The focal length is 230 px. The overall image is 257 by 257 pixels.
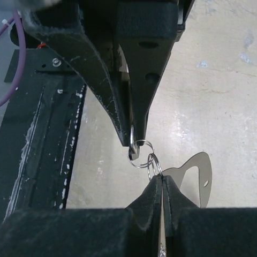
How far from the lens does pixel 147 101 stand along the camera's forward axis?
138 millimetres

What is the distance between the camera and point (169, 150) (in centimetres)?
31.0

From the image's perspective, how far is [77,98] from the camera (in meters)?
0.368

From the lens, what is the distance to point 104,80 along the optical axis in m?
0.126

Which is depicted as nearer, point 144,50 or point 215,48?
point 144,50

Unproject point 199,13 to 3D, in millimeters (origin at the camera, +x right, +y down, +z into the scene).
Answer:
(128, -206, 402)

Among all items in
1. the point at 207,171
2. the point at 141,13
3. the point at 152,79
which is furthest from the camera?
the point at 207,171

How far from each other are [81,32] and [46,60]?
0.336m

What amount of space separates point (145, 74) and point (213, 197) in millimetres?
216

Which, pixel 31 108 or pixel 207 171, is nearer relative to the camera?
pixel 207 171

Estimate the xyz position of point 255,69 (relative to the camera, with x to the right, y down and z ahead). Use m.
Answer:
(0.196, -0.092, 0.336)

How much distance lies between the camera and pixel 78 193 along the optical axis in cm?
30.9

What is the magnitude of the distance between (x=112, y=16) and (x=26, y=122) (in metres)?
0.291

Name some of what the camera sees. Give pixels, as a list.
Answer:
- keyring (203, 173)
- linked small wire ring (152, 162)

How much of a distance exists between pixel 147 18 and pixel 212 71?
299 millimetres

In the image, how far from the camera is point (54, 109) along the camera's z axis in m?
0.364

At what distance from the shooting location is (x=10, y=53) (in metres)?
0.420

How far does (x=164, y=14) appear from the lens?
0.080 metres
